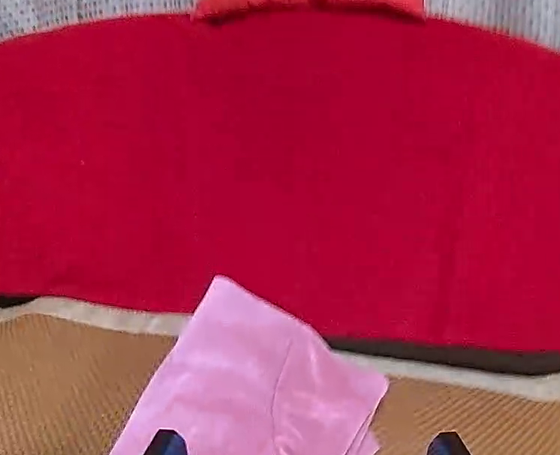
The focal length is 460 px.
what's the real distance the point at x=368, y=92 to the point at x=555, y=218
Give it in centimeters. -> 33.5 centimetres
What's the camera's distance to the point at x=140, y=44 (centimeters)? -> 76.2 centimetres
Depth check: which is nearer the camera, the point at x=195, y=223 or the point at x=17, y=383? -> The point at x=17, y=383
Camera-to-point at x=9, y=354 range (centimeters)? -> 52.4 centimetres
